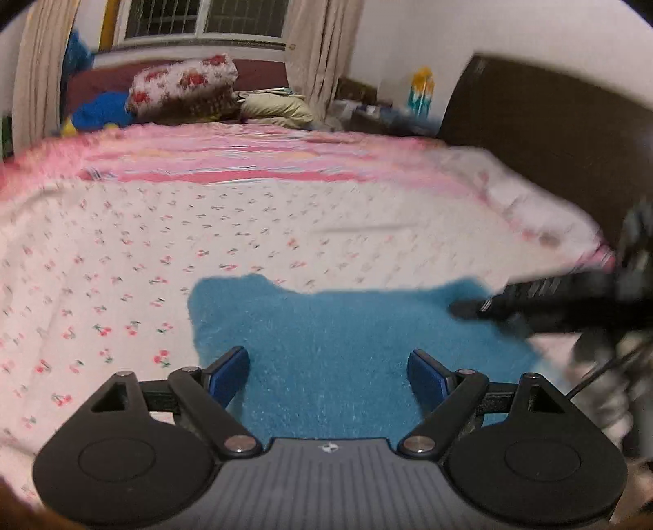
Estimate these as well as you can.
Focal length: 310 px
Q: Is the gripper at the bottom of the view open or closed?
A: It's open.
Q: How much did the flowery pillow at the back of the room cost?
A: I can't tell what the pillow cost from a photo.
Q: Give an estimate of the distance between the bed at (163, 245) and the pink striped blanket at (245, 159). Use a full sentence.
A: The distance of the bed at (163, 245) from the pink striped blanket at (245, 159) is about 37.6 centimeters.
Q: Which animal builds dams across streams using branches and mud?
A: Beavers build dams out of branches and mud.
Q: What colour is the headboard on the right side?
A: The headboard is dark brown.
